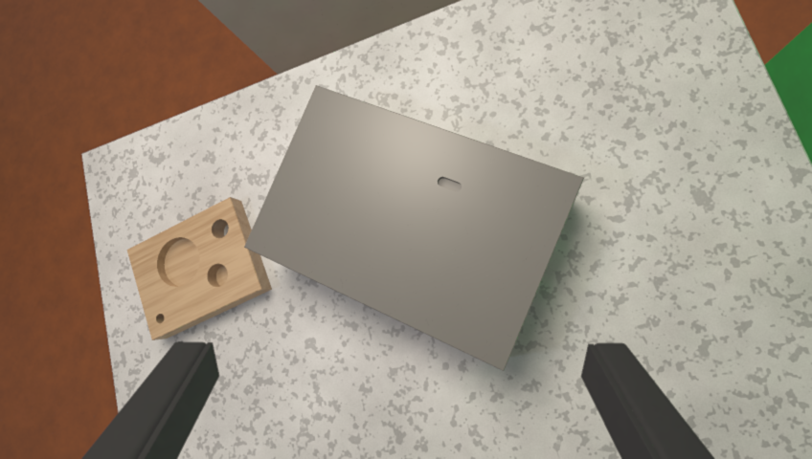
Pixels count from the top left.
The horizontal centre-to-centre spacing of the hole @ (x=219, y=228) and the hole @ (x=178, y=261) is 4.2 cm.
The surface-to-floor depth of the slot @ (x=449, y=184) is 0.4 cm.
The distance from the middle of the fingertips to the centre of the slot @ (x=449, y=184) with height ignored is 7.7 cm.
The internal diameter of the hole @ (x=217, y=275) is 1.7 cm.
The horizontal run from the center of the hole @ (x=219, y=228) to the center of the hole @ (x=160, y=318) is 8.1 cm.
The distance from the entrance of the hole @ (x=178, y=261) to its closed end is 0.8 cm.
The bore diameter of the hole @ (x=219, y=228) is 1.4 cm.
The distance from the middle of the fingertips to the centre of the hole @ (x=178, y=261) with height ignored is 22.3 cm.
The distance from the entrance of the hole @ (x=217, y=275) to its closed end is 1.1 cm.
